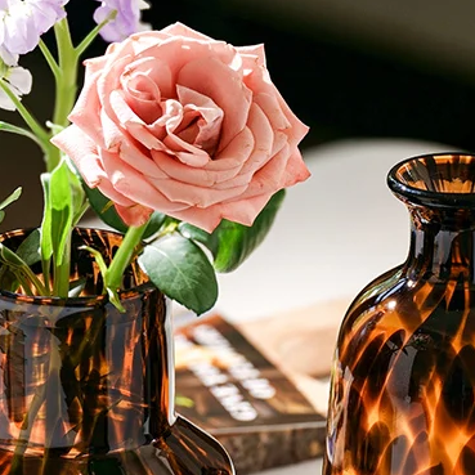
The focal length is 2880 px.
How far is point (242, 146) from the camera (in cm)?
95.6
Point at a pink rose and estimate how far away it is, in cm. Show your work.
Location: (183, 130)
Opposite edges: (77, 104), (301, 158)
Apparent span = √((301 − 77)² + (158 − 104)²) = 230 px
Physical span ≈ 7.7 cm
Distance = focal length × physical span / apparent span = 2880 × 7.7 / 230 = 96.4 cm
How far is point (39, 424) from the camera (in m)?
1.012
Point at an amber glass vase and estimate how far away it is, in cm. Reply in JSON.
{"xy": [453, 452], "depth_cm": 104.9}
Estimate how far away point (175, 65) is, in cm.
96.1
